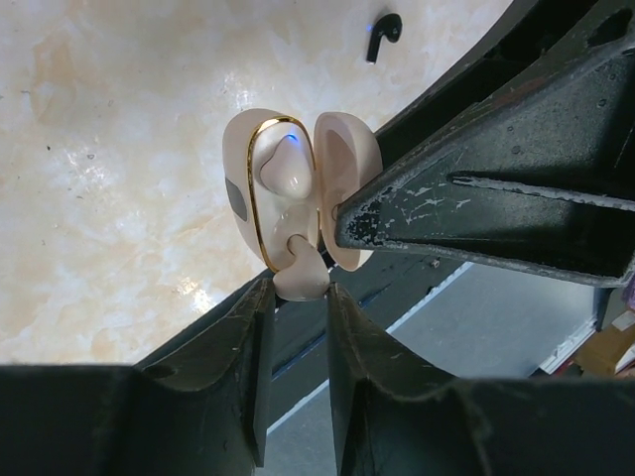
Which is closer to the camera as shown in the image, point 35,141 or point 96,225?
point 35,141

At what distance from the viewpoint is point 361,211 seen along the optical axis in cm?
12.1

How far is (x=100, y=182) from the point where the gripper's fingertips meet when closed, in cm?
13.8

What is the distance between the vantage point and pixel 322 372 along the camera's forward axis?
15.79 inches

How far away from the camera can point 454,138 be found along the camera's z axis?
111 millimetres

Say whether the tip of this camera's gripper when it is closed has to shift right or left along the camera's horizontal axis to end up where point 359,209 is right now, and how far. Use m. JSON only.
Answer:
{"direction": "right", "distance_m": 0.019}

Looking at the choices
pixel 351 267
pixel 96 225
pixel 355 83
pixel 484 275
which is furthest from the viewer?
pixel 484 275

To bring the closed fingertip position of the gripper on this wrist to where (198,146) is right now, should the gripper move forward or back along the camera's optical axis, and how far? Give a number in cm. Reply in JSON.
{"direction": "forward", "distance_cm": 9.3}

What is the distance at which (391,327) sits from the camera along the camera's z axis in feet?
1.419

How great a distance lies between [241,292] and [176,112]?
13.7 cm

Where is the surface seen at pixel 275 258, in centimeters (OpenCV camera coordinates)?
(-1.4, 0.7, 14.3)

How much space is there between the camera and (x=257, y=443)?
0.391 ft

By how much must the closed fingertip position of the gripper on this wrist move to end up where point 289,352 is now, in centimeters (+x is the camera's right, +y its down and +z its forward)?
(-1.8, 7.9, 21.8)

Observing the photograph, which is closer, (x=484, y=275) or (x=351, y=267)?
(x=351, y=267)

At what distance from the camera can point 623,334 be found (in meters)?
2.740

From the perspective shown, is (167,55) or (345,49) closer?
(167,55)

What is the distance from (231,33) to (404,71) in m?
0.131

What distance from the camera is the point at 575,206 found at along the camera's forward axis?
0.122 metres

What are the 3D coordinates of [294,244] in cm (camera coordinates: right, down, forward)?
(-0.8, 0.2, 14.2)

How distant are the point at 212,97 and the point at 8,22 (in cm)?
9.5

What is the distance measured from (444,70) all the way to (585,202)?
0.241 meters

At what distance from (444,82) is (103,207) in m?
0.183

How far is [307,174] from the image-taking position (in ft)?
0.428

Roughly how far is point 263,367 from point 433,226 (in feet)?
0.215

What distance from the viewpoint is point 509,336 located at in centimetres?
62.0

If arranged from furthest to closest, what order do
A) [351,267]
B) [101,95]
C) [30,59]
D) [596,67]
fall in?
[101,95], [30,59], [351,267], [596,67]

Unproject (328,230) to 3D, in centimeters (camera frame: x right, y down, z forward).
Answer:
(0.3, -0.2, 13.7)
